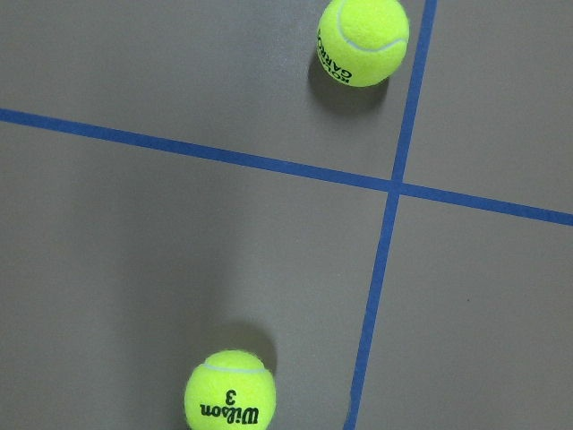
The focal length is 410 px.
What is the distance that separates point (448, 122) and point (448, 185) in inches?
2.12

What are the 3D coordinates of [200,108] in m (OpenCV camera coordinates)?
(-0.072, -0.087, 0.342)

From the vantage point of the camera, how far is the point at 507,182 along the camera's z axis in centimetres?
35.5

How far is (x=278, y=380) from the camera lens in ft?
1.160

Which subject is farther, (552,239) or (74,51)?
(552,239)

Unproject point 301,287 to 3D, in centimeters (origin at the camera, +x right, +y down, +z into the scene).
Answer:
(1.2, 6.3, 35.1)

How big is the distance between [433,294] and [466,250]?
4.7 centimetres

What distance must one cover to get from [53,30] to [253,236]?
0.765 feet

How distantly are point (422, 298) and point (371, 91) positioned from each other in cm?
18.2

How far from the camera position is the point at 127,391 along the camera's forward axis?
0.348m

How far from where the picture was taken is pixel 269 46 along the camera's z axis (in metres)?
0.342

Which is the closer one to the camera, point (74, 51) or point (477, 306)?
point (74, 51)

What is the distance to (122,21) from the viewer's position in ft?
1.103

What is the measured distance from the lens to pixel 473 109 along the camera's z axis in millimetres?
351

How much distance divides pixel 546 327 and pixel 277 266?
0.243 meters

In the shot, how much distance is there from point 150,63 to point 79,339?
0.236 meters

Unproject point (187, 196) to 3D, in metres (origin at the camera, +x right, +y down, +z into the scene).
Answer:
(-0.082, -0.014, 0.344)

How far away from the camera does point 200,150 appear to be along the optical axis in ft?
1.126

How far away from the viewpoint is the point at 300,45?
0.343 m

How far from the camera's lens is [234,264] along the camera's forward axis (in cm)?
34.8
